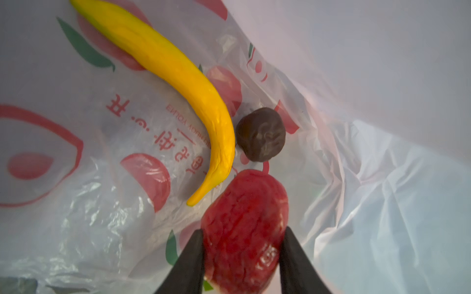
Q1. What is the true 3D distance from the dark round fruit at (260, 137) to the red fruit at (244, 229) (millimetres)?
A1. 130

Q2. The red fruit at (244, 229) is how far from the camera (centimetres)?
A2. 7.5

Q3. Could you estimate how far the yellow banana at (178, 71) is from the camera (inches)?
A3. 5.8

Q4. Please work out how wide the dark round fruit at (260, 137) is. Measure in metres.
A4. 0.060

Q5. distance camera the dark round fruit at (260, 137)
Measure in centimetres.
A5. 19.4

